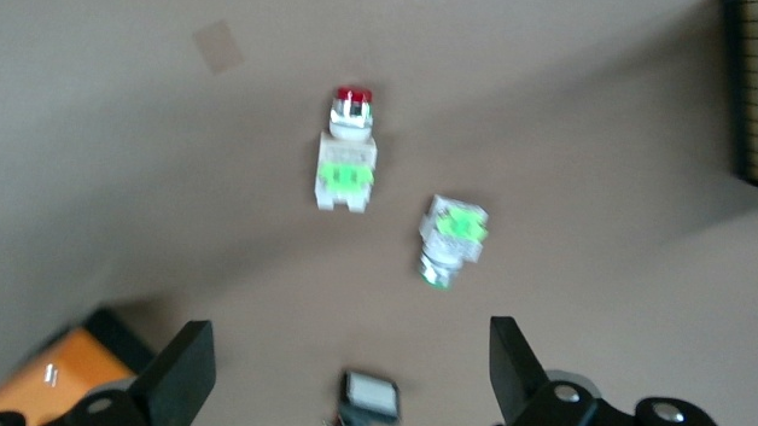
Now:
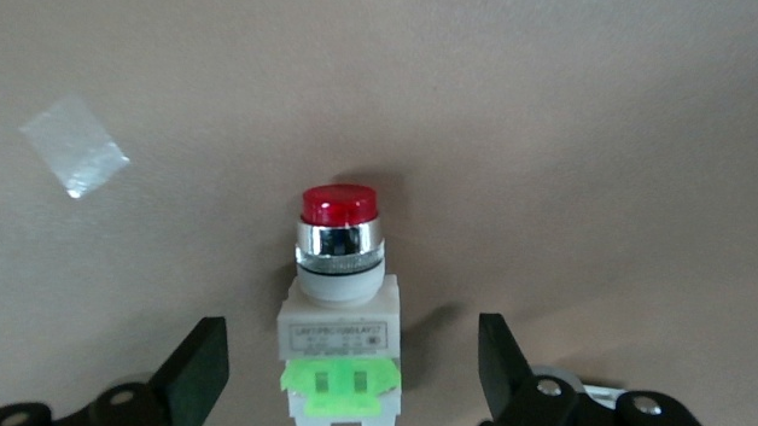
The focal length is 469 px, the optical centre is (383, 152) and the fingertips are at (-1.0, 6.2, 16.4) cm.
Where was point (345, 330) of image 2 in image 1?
[351, 152]
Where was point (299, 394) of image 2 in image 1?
[325, 179]
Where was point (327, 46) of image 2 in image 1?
[358, 17]
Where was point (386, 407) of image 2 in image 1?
[363, 194]
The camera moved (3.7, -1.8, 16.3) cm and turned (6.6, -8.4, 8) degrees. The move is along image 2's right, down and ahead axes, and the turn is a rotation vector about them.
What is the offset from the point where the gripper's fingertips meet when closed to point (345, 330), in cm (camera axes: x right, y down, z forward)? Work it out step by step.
Match in image 1: (351, 152)
Lens distortion: small
With the camera's turn undone = (351, 152) rotated by (-6.6, 8.4, -8) degrees = (424, 206)
Shift in y = 206 - 330 = -124 px
Pixels from centre = 206 - 152 = 54 px
Depth = (focal length × move down - pixels from centre × move ahead) / shift = (469 × (-1.8) - 54 × 16.3) / (-124) = (-844.2 - 880.2) / (-124) = -1724.4 / (-124) = 13.9 cm
Right of the camera = (x - centre x) × depth / focal length = (345 - 383) × 13.9 / 469 = -1.1 cm
Down from the camera = (y - centre y) × depth / focal length = (330 - 152) × 13.9 / 469 = 5.3 cm
Offset = (right, down, depth) - fingertips = (-1.1, 5.3, 13.9) - (-1.0, 6.2, 16.4) = (-0.1, -0.9, -2.5) cm
If I closed now, would that point be between the fingertips? maybe
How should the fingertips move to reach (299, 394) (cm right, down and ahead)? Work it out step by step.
Match in image 1: (325, 179)
Lens distortion: small
With the camera's turn undone = (325, 179) rotated by (-6.6, 8.4, -8) degrees = (402, 236)
Shift in y = 236 - 394 = -158 px
Pixels from centre = 236 - 152 = 84 px
Depth = (focal length × move down - pixels from centre × move ahead) / shift = (469 × (-1.8) - 84 × 16.3) / (-158) = (-844.2 - 1369.2) / (-158) = -2213.4 / (-158) = 14.0 cm
Right of the camera = (x - centre x) × depth / focal length = (299 - 383) × 14.0 / 469 = -2.5 cm
Down from the camera = (y - centre y) × depth / focal length = (394 - 152) × 14.0 / 469 = 7.2 cm
Offset = (right, down, depth) - fingertips = (-2.5, 7.2, 14.0) - (-1.0, 6.2, 16.4) = (-1.5, 1.0, -2.4) cm
If I closed now, would that point be between the fingertips? maybe
